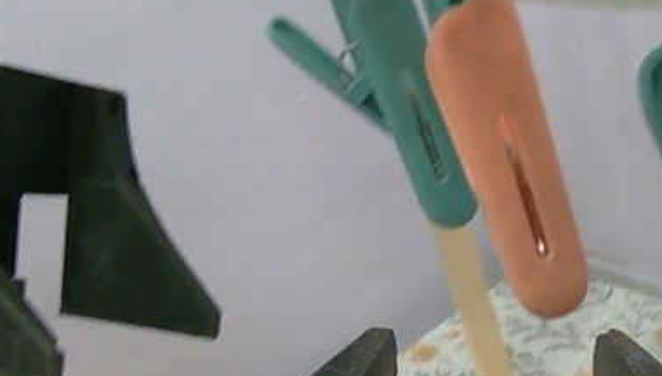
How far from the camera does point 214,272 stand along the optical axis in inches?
28.94

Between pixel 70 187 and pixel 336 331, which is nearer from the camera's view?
pixel 70 187

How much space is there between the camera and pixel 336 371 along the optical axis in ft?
0.385

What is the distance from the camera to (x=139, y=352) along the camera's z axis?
71.6 cm

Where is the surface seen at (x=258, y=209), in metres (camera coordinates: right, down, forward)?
(-0.065, 0.022, 0.745)

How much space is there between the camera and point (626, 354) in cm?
11.4

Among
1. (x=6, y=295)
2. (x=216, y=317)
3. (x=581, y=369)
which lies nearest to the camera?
(x=6, y=295)

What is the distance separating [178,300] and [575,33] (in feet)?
1.643

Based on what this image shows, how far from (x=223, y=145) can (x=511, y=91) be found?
589mm

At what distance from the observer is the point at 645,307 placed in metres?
0.695

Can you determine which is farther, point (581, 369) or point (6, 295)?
point (581, 369)

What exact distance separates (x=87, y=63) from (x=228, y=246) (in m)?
0.195

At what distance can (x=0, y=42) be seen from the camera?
24.90 inches

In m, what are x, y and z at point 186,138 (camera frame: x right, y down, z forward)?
(-0.121, -0.041, 0.706)

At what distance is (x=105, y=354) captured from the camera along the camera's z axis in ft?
2.300

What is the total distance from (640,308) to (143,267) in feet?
1.748

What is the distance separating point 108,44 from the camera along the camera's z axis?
0.667m
